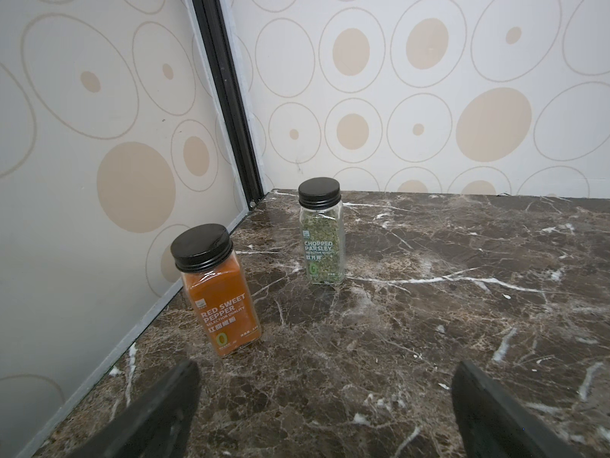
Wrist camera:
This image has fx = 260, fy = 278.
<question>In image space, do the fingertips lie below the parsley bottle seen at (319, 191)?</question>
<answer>Yes.</answer>
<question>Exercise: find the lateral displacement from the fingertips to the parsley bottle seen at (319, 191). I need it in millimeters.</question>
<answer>Left: 3 mm.</answer>
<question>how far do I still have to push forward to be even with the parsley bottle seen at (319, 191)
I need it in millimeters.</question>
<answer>173 mm.</answer>
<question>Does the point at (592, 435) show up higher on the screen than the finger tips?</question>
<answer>No.</answer>
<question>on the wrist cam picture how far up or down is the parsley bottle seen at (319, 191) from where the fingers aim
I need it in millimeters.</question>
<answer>Up: 8 mm.</answer>
